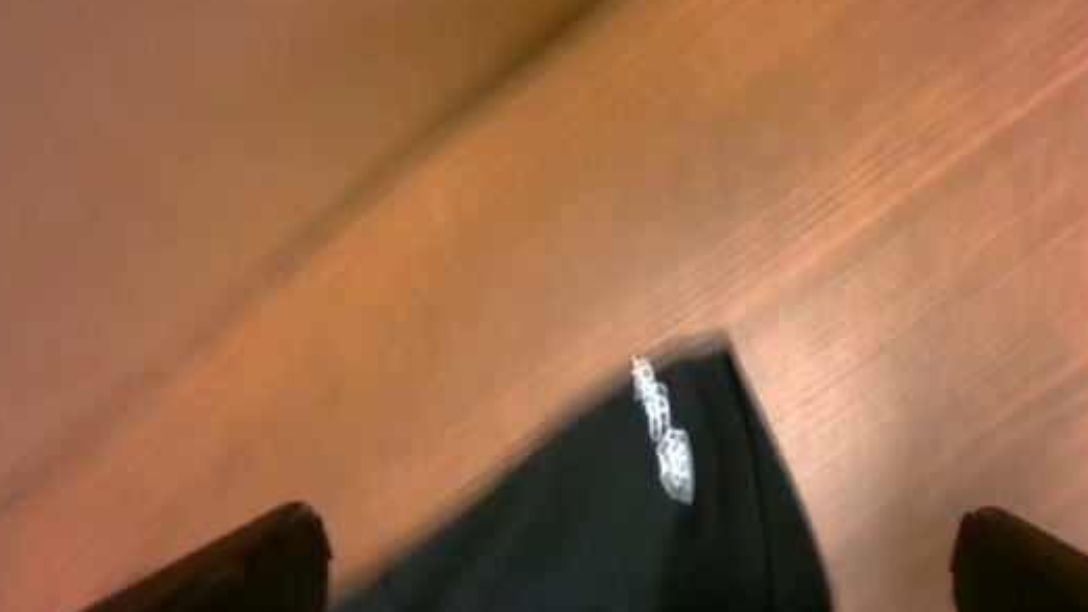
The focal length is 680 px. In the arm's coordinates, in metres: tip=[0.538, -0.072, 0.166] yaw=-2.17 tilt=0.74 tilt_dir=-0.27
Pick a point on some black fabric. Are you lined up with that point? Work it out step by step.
Black fabric: at (587, 575)
Spot straight below the gripper: (767, 501)
Gap right in the image ≈ -0.072 m
Gap up in the image ≈ -0.030 m
Image right, in the arm's axes = (cos(yaw), sin(yaw)) = (cos(-2.17), sin(-2.17)) = (-0.564, -0.826)
Image up, in the arm's axes = (-sin(yaw), cos(yaw)) = (0.826, -0.564)
Move = gap right · image right + gap up · image up = -0.072 · (-0.564, -0.826) + (-0.030) · (0.826, -0.564) = (0.016, 0.076) m
Target = tip + move = (0.538, -0.072) + (0.016, 0.076) = (0.554, 0.004) m
Distance to move = √(0.016² + 0.076²) = 0.078 m
Lined up (within 0.02 m)? 0.078 ≥ 0.02, so no
